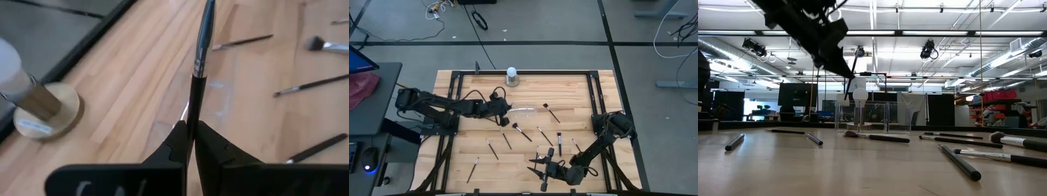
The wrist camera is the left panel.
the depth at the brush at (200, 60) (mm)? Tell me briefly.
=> From the viewpoint of this photo, the brush at (200, 60) is 86 millimeters away.
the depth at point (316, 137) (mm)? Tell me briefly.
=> From the viewpoint of this photo, point (316, 137) is 226 millimeters away.
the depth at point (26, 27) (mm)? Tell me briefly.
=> From the viewpoint of this photo, point (26, 27) is 2061 millimeters away.
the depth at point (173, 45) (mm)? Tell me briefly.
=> From the viewpoint of this photo, point (173, 45) is 353 millimeters away.
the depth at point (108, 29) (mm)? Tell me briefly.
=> From the viewpoint of this photo, point (108, 29) is 408 millimeters away.
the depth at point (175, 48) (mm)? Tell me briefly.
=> From the viewpoint of this photo, point (175, 48) is 348 millimeters away.
